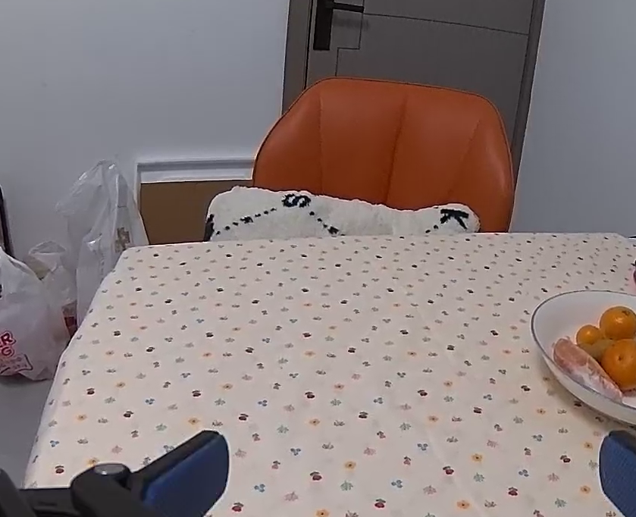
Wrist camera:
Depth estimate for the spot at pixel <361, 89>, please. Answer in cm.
Somewhere near 106.2 cm.
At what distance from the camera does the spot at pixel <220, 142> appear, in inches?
The spot at pixel <220, 142> sits about 73.6 in away.
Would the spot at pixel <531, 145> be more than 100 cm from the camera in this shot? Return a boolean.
true
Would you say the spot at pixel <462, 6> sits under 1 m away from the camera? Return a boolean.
false
